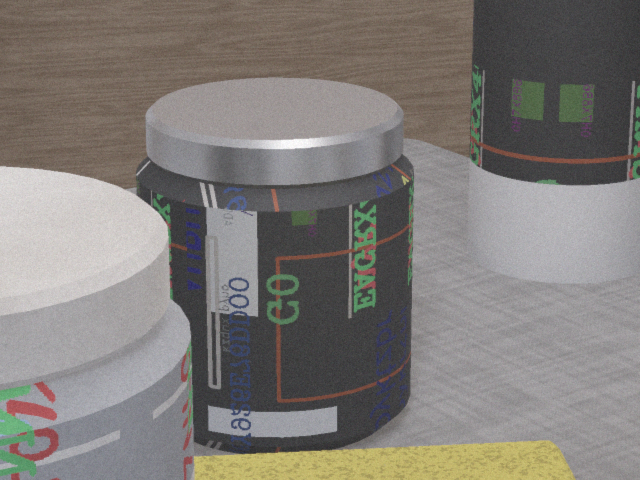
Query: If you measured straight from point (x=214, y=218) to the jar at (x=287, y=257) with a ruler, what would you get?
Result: The distance of point (x=214, y=218) from the jar at (x=287, y=257) is about 0.024 m.
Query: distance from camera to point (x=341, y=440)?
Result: Along the camera's viewing axis, point (x=341, y=440) is 0.555 m out.
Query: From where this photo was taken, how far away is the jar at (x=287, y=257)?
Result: In this image, the depth of the jar at (x=287, y=257) is roughly 0.530 m.
